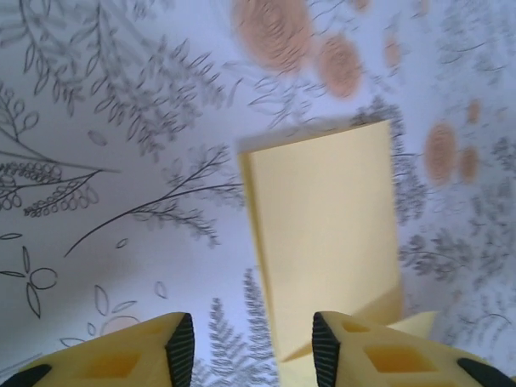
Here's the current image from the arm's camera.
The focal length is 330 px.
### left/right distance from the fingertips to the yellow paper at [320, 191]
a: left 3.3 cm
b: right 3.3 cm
b

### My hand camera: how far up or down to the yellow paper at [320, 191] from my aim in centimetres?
Up 0.9 cm

